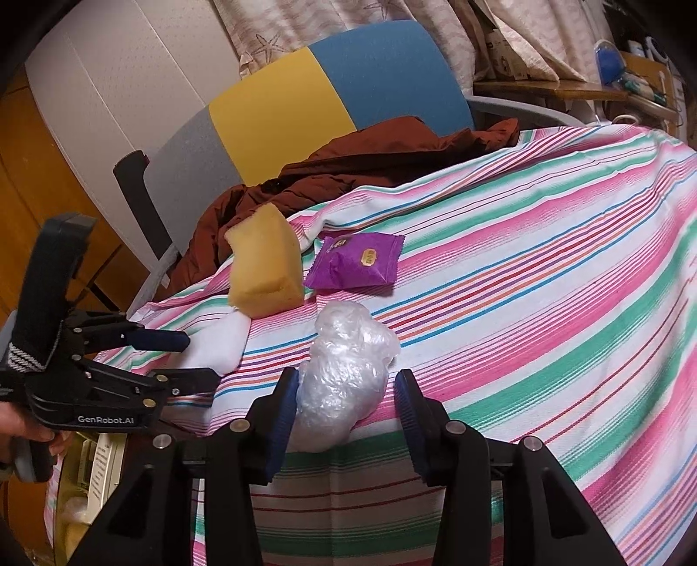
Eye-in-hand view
<question>How much distance separates the camera from the spot at pixel 478,445?</question>
<answer>Around 6.4 centimetres</answer>
<question>How distant is the spot at pixel 371,389 from the spot at pixel 377,200?</question>
<answer>Around 17.6 centimetres</answer>
<question>What's the distance to the spot at pixel 408,328 from the camera position?</question>
<answer>Around 14.8 centimetres</answer>
<question>need distance the spot at pixel 468,184 to the spot at pixel 478,445</question>
<answer>Around 22.7 centimetres</answer>
<question>What's the range from the camera to the spot at pixel 377,200?</question>
<answer>Around 23.1 centimetres</answer>
<question>How big is the depth gap between the spot at pixel 468,184 and the spot at pixel 371,389?</question>
<answer>Around 9.6 centimetres</answer>
<question>Tell me the distance from the viewpoint to the spot at pixel 490,334.</question>
<answer>Around 12.4 centimetres</answer>
